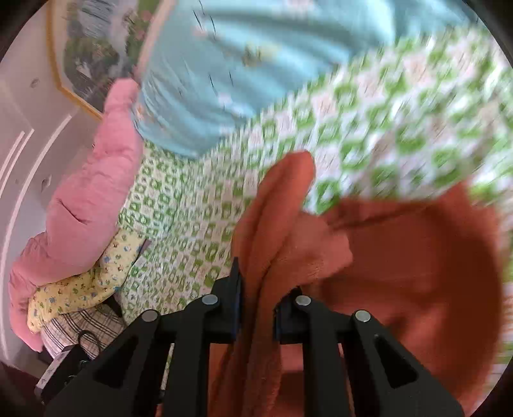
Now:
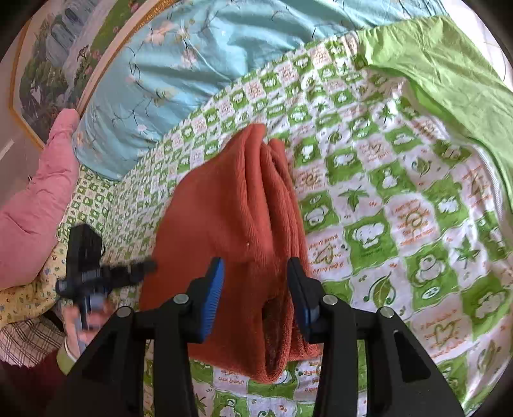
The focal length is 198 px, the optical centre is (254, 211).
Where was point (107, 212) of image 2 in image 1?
[180, 196]
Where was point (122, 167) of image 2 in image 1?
[199, 146]
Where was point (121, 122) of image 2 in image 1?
[193, 91]
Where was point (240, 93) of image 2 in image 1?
[397, 70]
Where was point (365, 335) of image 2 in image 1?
on the gripper
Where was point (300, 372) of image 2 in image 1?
out of view
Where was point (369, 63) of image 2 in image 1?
out of view
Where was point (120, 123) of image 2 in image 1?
[191, 93]
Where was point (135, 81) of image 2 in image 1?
[209, 37]
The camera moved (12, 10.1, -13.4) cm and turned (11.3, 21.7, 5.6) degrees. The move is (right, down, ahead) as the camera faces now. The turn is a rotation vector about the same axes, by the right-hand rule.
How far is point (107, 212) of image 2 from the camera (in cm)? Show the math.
Same point in image 1: (180, 196)
Lens distortion: too large to triangulate
Depth ≈ 67.0 cm
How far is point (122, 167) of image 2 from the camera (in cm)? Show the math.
Same point in image 1: (199, 146)
Lens distortion: too large to triangulate
Depth ≈ 63.1 cm
